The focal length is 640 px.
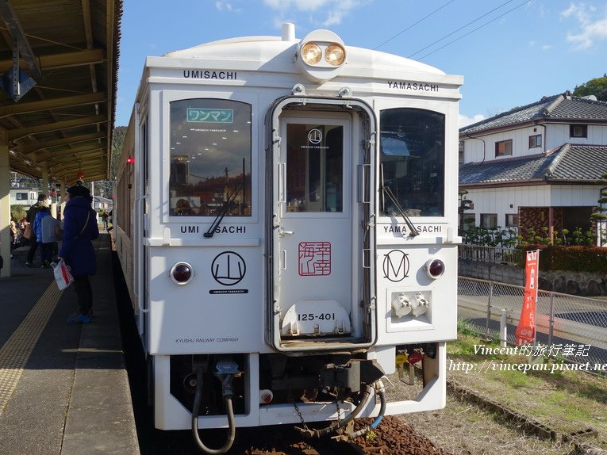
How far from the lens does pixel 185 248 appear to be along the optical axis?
455cm

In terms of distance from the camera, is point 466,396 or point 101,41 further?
point 101,41

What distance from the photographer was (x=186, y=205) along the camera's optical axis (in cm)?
462

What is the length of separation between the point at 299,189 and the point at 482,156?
26580 mm

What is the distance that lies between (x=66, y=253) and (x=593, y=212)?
19.9 m

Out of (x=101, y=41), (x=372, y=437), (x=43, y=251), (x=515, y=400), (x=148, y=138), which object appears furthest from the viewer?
(x=43, y=251)

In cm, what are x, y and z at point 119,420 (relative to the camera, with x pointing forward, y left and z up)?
(437, 126, -132)

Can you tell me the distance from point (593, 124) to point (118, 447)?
87.8 ft

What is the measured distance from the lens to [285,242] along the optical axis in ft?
15.5

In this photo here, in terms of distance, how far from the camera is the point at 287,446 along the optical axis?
560cm

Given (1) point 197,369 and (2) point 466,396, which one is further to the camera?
(2) point 466,396

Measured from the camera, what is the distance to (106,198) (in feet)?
229

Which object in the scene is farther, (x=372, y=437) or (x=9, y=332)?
(x=9, y=332)

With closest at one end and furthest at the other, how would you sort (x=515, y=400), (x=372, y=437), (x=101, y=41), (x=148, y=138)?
1. (x=148, y=138)
2. (x=372, y=437)
3. (x=515, y=400)
4. (x=101, y=41)

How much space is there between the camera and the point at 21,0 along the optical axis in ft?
20.4

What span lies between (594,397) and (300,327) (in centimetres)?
406

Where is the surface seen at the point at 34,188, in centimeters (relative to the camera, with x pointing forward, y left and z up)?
(6539, 2747, 401)

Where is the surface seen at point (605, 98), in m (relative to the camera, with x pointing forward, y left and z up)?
(43.80, -20.69, 8.85)

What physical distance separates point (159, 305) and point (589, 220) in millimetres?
21293

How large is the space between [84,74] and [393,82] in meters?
6.03

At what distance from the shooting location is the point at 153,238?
4511 mm

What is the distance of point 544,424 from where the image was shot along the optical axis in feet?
18.7

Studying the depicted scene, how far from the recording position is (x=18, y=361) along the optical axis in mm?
5838
